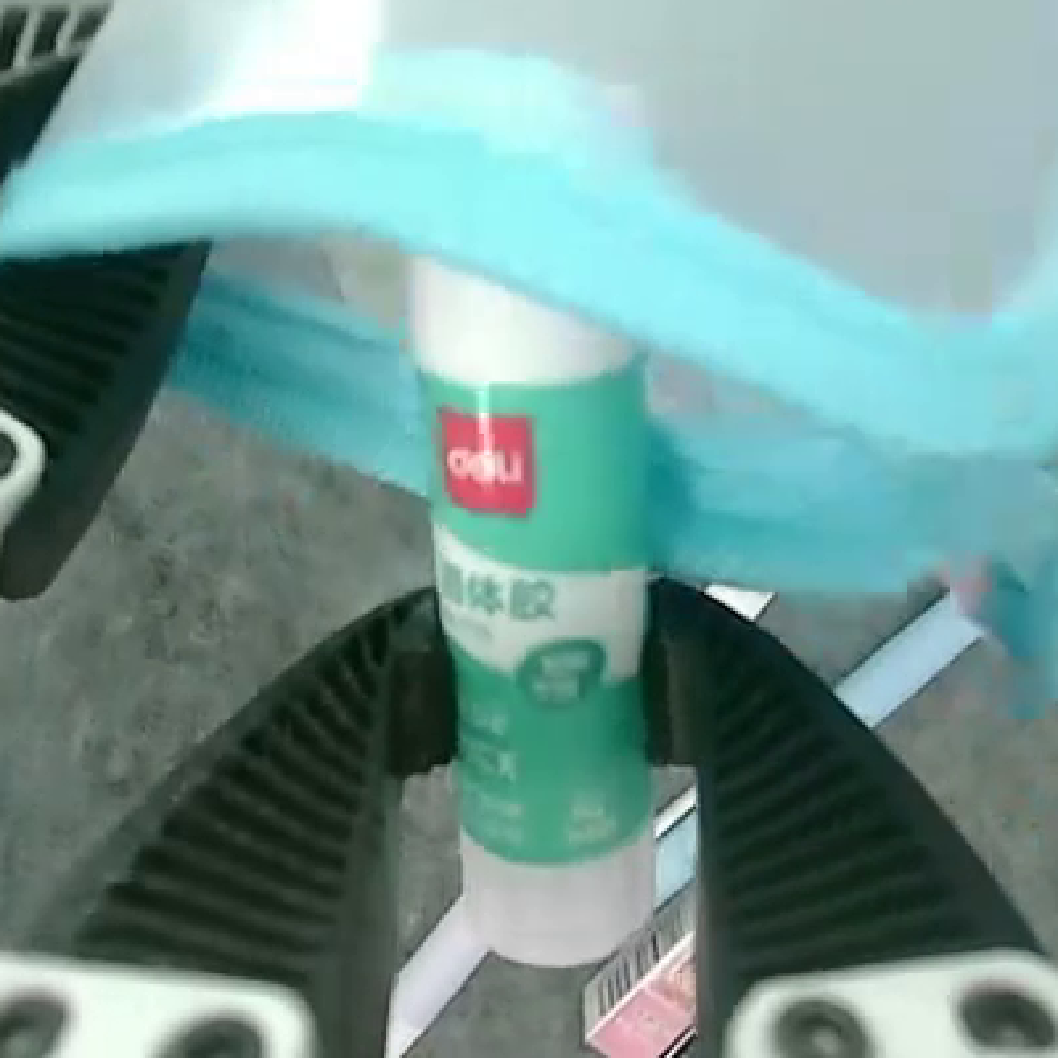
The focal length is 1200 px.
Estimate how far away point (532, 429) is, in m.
0.110
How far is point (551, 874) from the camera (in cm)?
12.2
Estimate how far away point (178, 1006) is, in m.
0.075
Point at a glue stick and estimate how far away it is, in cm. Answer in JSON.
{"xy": [532, 395], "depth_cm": 10.9}
